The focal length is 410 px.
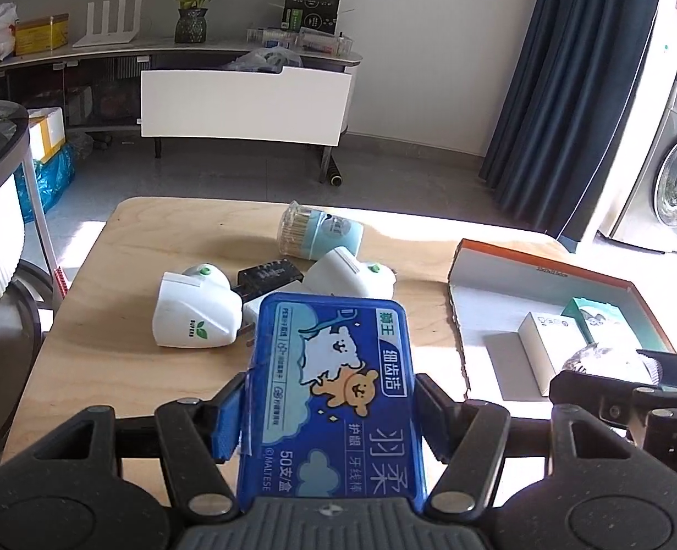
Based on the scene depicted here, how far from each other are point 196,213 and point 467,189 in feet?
4.346

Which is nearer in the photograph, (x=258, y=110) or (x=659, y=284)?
(x=258, y=110)

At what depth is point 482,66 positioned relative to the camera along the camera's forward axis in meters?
1.401

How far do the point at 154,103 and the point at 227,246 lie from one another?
84.0cm

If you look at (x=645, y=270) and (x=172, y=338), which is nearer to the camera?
(x=172, y=338)

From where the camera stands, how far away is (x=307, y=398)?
0.399ft

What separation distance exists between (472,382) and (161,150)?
1.400 m

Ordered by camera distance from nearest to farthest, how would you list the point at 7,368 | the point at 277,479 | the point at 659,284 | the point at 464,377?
the point at 277,479 → the point at 464,377 → the point at 7,368 → the point at 659,284

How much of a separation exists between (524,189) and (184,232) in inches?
49.64

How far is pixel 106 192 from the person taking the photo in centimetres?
109.1

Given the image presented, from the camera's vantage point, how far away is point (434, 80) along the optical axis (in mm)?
1445

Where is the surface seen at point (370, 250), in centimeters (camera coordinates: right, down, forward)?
(3.2, -2.4, 40.2)

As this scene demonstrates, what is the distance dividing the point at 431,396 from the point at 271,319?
61 mm

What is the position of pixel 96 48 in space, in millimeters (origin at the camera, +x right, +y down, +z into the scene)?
(-757, -726, 987)

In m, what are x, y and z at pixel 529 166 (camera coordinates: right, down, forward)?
(0.670, -0.387, 1.304)

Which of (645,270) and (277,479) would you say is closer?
(277,479)

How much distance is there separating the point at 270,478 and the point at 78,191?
50.29 inches

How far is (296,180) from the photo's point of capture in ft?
4.348

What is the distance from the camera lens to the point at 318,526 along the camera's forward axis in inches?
2.11

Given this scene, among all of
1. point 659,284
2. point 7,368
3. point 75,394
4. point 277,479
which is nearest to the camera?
point 277,479

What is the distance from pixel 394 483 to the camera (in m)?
0.106

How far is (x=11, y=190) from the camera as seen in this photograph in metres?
0.475

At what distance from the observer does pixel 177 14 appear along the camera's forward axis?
3.683ft
